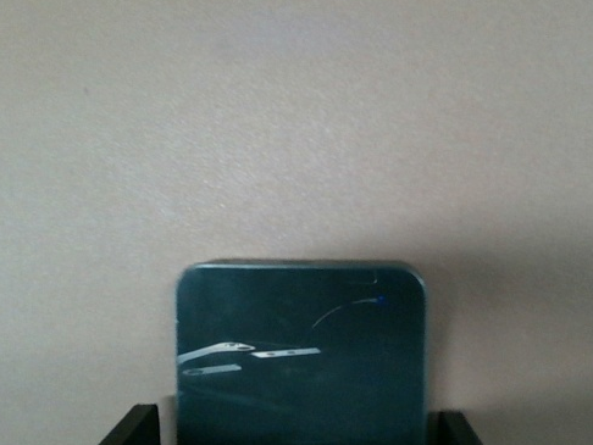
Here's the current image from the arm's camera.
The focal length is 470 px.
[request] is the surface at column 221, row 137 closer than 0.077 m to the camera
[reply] no
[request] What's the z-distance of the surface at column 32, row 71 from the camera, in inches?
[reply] 6.6
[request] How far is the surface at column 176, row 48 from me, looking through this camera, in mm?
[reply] 157
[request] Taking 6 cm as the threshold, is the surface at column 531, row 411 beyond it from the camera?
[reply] yes
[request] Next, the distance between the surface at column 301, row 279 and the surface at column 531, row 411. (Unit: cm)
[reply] 7.7
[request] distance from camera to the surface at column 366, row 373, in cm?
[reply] 12.7
